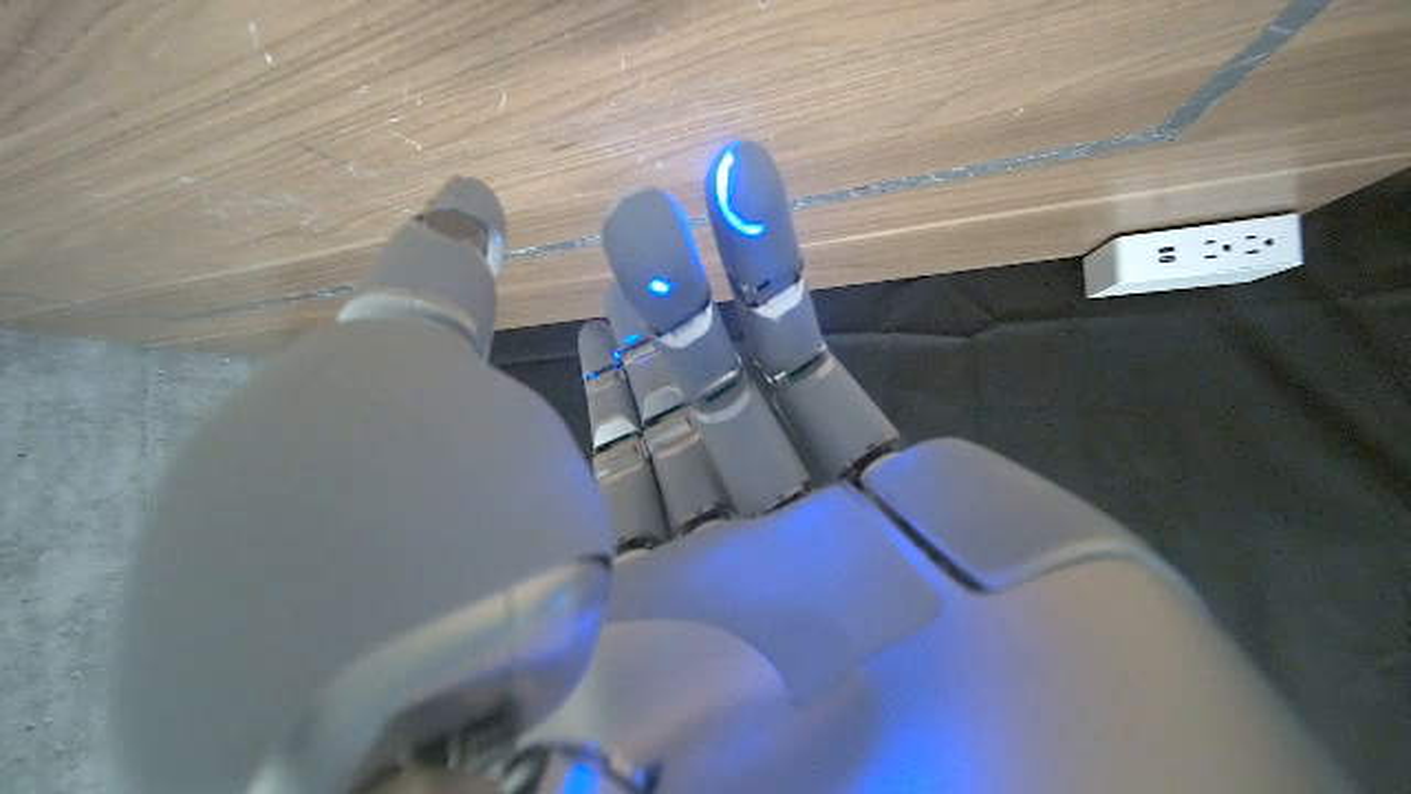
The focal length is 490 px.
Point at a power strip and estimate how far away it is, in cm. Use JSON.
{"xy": [1213, 254], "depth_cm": 46.4}
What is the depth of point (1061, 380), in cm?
55.6
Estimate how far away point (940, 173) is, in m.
0.34
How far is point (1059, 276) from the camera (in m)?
0.56
